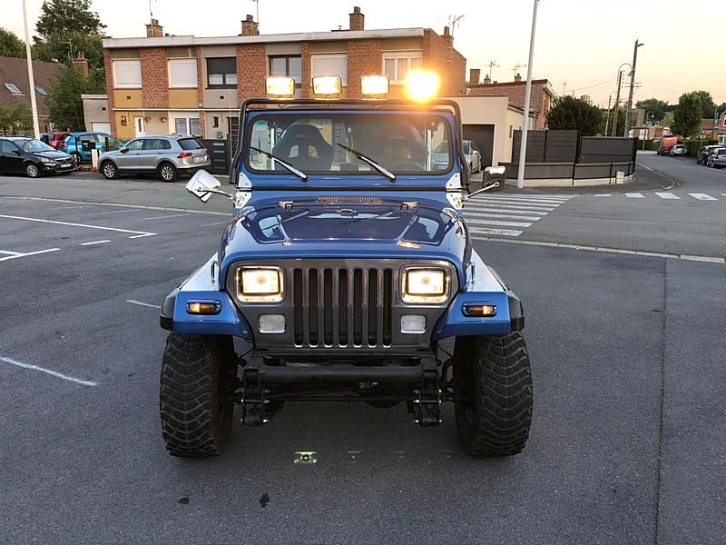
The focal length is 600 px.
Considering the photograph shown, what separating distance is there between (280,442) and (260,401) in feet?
2.53

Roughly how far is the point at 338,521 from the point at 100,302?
4.65 metres

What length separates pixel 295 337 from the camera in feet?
9.74

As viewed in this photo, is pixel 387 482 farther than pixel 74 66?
No

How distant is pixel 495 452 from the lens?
3.27 meters

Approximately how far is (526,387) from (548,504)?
0.58 metres

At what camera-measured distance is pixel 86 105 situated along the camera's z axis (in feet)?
120

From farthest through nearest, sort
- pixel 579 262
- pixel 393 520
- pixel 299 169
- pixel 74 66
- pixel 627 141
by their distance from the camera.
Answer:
pixel 74 66, pixel 627 141, pixel 579 262, pixel 299 169, pixel 393 520

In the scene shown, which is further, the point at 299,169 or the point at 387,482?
the point at 299,169

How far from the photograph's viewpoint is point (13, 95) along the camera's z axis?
168 feet

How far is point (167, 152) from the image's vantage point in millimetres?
22172

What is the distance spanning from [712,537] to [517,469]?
3.09ft

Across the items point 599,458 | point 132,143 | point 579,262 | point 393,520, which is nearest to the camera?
point 393,520

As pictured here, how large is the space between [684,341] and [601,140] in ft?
79.2

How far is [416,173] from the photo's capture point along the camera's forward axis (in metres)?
4.30

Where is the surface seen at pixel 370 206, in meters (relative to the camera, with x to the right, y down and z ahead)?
(0.05, -0.42, 3.87)

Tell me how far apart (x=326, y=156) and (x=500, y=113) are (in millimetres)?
25403

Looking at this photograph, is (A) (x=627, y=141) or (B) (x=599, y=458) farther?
(A) (x=627, y=141)

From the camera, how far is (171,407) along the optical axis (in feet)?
10.1

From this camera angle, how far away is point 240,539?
2725mm

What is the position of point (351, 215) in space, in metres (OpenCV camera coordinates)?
(-0.07, -0.33, 3.55)

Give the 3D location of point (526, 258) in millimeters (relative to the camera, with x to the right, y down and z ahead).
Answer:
(2505, -215, 9219)

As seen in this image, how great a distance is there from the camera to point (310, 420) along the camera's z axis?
388 centimetres
